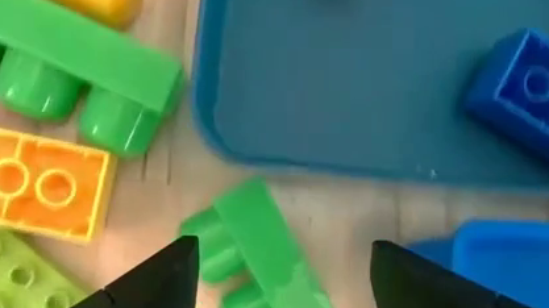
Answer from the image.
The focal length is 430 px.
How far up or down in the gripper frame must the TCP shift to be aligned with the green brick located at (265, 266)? 2.5 cm down.
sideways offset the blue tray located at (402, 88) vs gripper 5.8 cm to the right.
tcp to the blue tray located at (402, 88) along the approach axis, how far 9.4 cm.
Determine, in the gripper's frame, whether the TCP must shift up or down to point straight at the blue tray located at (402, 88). Up.
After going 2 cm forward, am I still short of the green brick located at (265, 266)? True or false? True.
